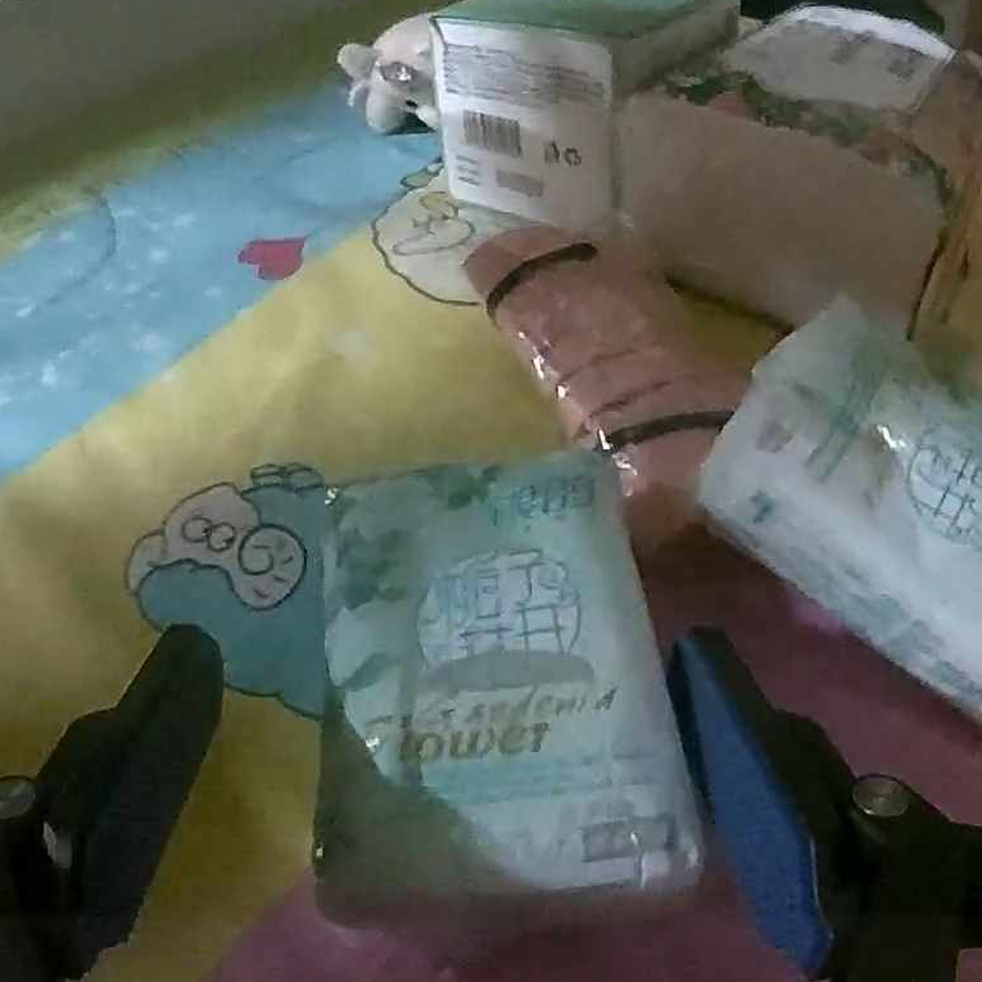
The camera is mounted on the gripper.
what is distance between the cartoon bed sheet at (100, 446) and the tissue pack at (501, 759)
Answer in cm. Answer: Somewhere around 14.0cm.
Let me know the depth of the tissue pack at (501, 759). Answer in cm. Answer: Close to 9.7cm.
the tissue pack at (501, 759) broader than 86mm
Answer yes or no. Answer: No
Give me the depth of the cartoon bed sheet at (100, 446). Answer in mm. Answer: Roughly 190mm.
